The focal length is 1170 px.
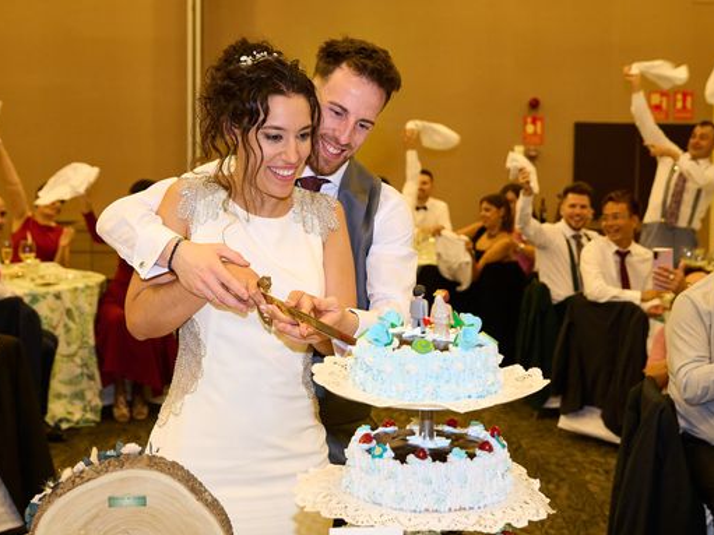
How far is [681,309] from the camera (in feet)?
12.4

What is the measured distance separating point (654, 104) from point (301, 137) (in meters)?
9.44

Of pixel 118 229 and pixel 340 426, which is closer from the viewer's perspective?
pixel 118 229

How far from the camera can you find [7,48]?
400 inches

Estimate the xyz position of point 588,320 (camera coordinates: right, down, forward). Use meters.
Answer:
(1.26, 0.29, 6.35)

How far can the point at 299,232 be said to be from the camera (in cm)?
224

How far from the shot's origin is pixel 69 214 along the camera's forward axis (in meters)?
10.0

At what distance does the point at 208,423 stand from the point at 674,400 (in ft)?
6.76

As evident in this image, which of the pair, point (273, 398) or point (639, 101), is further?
point (639, 101)

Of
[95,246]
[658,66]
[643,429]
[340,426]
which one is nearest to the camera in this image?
[340,426]

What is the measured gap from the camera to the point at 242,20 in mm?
10780

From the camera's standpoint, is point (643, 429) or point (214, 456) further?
point (643, 429)

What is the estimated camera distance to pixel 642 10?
11.0m

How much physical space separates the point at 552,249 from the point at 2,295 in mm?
3287

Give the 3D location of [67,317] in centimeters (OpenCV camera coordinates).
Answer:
(-160, 28, 651)

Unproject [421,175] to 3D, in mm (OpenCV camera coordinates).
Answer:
(533, -765, 9692)

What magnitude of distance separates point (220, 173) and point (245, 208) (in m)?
0.08

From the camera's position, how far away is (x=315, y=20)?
10880mm

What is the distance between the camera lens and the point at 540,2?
11.1 meters

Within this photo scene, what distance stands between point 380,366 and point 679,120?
978 cm

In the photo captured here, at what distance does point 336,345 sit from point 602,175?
30.1 feet

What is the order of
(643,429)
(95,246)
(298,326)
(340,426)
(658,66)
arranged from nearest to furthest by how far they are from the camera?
(298,326) → (340,426) → (643,429) → (658,66) → (95,246)

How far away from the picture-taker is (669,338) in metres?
3.80
